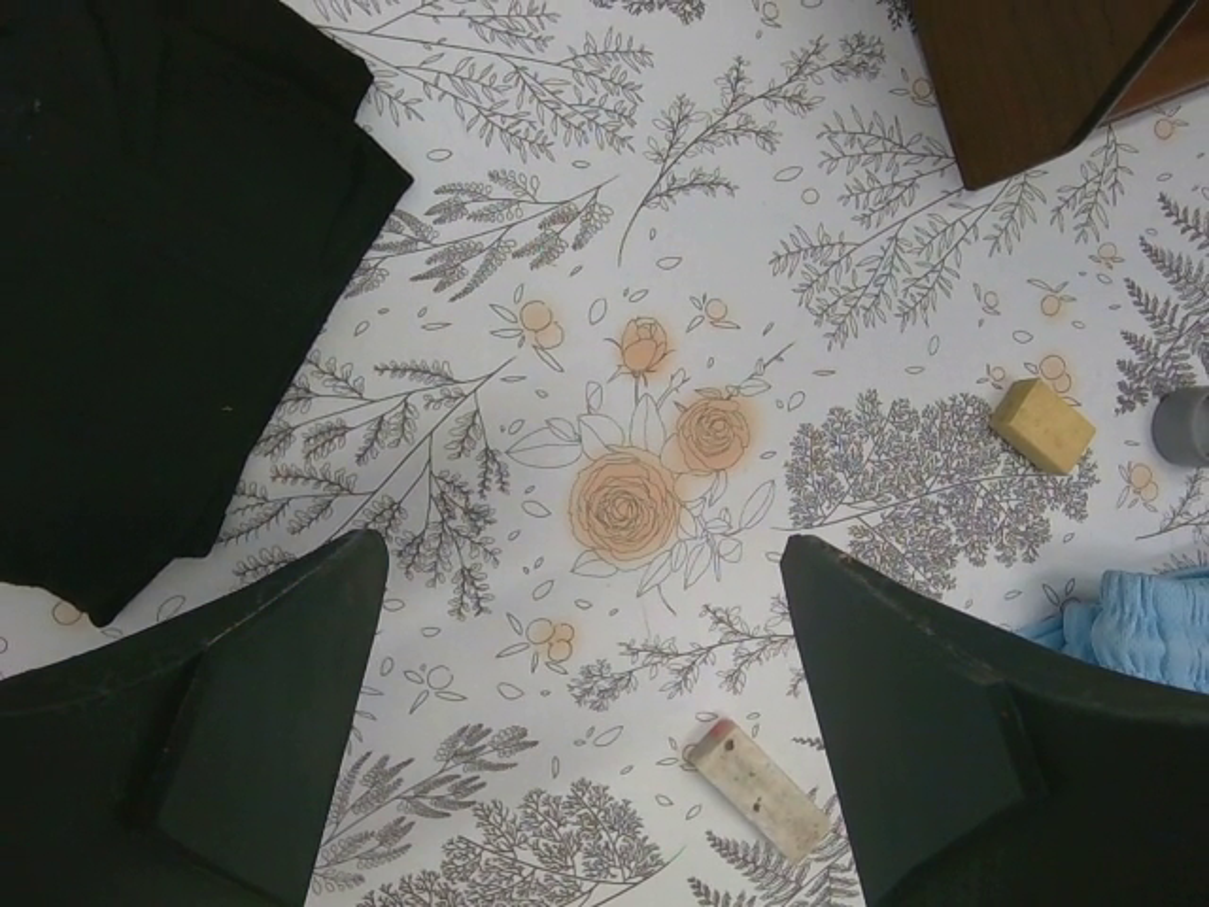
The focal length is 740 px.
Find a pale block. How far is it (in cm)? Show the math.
Pixel: (728, 756)
Edges: (706, 737), (815, 845)
Span in pixels = √((815 - 706)² + (845 - 737)²) = 153 px
Real span ≈ 5.6 cm
Distance from the camera = focal length × real span / span in pixels = 740 × 5.6 / 153 = 27.1 cm
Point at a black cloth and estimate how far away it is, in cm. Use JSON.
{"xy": [199, 197], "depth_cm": 21.8}
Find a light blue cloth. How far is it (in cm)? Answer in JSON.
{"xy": [1147, 622], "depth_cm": 25.2}
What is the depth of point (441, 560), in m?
0.248
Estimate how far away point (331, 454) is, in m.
0.241
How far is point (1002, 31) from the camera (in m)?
0.239
